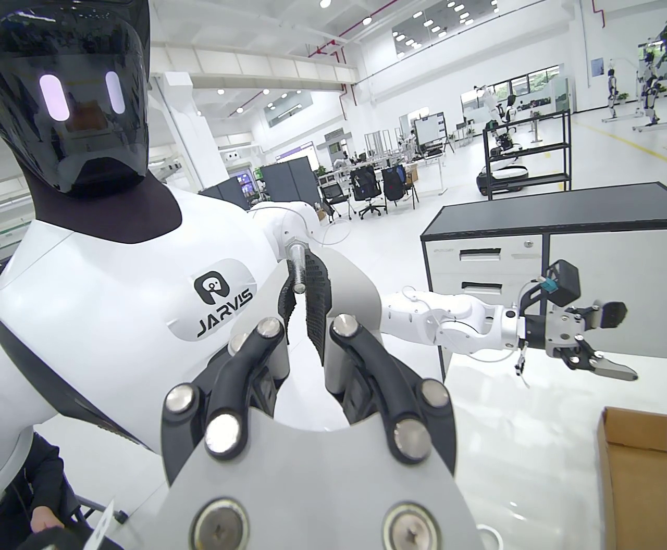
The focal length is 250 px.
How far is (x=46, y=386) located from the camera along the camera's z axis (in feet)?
0.687

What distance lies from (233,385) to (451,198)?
482.7 centimetres

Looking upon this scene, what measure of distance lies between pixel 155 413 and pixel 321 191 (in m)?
5.271

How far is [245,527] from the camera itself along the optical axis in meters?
0.043

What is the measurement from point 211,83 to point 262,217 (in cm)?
601.1

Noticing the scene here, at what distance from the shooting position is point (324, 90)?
20.952 ft

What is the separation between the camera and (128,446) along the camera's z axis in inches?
65.74

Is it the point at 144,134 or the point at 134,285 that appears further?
the point at 144,134

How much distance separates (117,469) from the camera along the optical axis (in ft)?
4.919

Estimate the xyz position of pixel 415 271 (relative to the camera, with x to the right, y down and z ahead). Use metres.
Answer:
(0.986, 0.059, 2.502)

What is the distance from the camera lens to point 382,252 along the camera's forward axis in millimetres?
3253

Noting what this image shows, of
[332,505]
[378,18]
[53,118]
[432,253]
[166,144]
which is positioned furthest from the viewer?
[378,18]

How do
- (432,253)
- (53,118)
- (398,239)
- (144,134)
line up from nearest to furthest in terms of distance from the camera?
(53,118)
(144,134)
(432,253)
(398,239)

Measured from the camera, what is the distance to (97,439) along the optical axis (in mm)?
1786

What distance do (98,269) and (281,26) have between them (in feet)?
22.331

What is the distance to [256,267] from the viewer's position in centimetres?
30.8

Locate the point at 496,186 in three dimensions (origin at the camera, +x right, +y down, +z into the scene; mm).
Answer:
(2207, -977, 2930)

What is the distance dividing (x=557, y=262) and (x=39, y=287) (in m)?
0.612

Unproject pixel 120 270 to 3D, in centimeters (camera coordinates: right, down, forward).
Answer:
(-18.3, 0.4, 23.0)

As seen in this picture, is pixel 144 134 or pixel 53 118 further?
pixel 144 134

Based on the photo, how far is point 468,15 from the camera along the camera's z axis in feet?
15.579

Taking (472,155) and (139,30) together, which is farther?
(472,155)

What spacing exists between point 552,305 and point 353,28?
25.885ft
